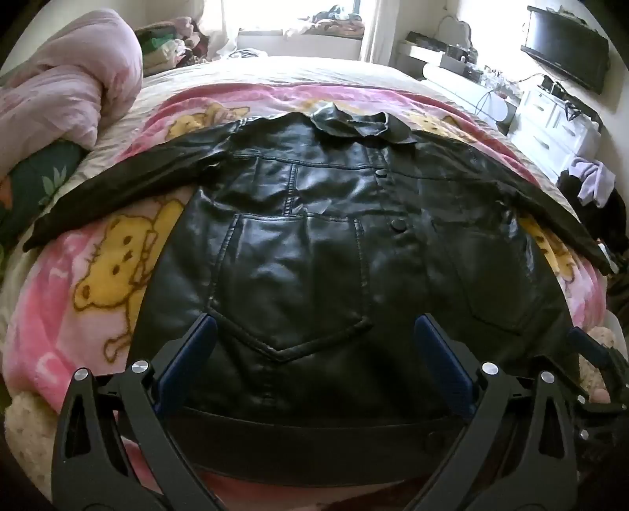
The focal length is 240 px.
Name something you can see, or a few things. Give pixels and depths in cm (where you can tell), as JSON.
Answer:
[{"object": "white dresser", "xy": [550, 126]}, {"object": "wall TV", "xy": [566, 47]}, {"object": "pink cartoon blanket", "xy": [79, 299]}, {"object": "black leather jacket", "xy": [315, 220], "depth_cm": 24.5}, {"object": "bunched pink quilt", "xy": [71, 79]}, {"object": "dark chair", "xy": [604, 221]}]

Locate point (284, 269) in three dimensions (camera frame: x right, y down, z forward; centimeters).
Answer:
(-2.5, 1.6, 20.0)

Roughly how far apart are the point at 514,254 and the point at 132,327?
1.416 feet

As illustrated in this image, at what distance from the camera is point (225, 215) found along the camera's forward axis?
243 millimetres

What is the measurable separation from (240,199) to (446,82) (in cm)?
224.1

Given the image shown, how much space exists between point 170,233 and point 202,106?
48.1 centimetres

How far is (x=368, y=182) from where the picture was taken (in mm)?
304

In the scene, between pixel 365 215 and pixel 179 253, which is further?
pixel 365 215

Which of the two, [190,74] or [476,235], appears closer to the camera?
[476,235]

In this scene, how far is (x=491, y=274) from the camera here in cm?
21.1

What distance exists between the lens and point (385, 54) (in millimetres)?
2005

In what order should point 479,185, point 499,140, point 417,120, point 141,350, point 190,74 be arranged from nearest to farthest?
1. point 141,350
2. point 479,185
3. point 417,120
4. point 499,140
5. point 190,74

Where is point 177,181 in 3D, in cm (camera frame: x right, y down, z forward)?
(-17.9, -9.1, 27.3)

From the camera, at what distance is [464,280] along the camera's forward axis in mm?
205

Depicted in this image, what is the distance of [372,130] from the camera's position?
1.345 feet

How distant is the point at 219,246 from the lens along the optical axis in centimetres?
21.2

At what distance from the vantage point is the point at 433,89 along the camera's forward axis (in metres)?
0.955

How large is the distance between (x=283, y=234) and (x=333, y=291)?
0.250 feet
